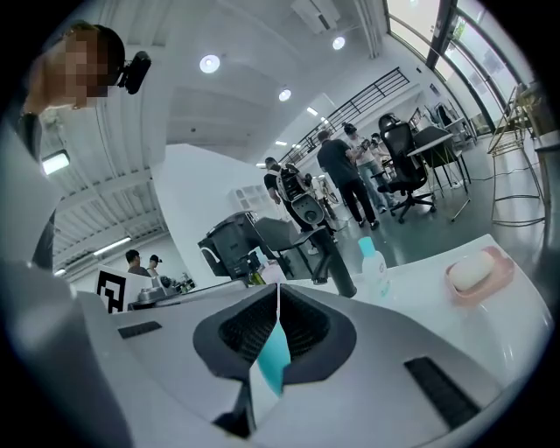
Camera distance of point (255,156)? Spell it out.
Seven hundred eighty-nine centimetres
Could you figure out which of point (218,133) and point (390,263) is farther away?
Point (218,133)
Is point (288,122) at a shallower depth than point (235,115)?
No
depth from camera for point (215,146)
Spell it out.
Five hundred eighty centimetres
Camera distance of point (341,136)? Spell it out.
Four hundred forty centimetres
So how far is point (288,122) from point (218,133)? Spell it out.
Three hundred thirty-eight centimetres
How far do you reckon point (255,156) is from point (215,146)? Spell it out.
Two hundred seventy-three centimetres
